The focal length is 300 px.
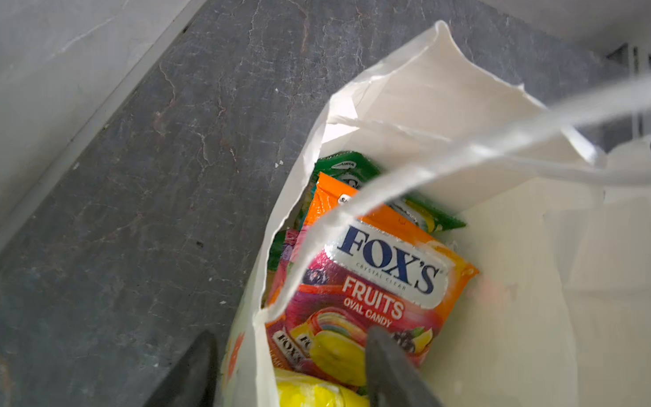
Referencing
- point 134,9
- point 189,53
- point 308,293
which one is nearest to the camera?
point 308,293

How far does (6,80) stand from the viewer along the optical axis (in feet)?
0.769

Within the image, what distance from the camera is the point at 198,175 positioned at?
0.345 metres

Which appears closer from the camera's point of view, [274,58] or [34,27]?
[34,27]

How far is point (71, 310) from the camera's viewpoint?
27.6cm

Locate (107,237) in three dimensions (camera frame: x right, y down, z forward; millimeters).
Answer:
(-237, 34, 301)

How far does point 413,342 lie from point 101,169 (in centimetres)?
35.9

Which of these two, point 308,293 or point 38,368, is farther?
point 38,368

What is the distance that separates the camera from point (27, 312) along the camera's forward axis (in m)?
0.266

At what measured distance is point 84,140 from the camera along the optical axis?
1.052 feet

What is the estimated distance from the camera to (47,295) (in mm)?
274

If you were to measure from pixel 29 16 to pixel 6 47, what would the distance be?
33 millimetres

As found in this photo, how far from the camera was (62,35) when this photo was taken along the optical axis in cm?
26.4

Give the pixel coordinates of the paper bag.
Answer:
(511, 249)

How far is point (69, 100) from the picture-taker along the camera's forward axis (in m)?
0.303

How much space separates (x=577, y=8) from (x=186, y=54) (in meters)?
0.718

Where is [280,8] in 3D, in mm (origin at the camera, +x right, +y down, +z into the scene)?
(-74, -296, 455)

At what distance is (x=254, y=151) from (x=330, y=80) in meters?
0.159
